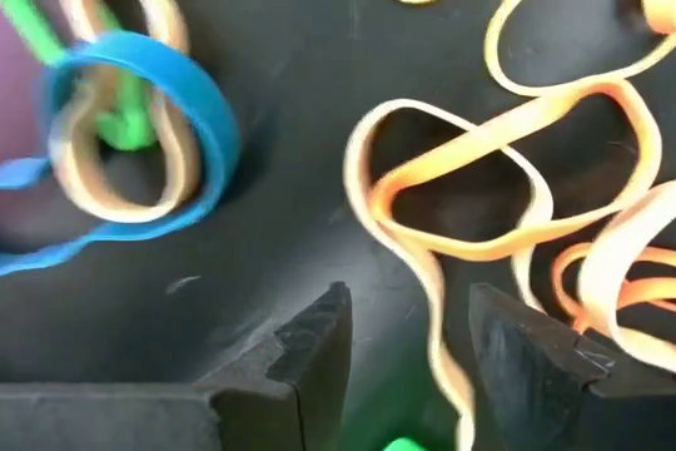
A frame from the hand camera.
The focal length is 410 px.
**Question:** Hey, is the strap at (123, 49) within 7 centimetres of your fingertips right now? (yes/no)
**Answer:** No.

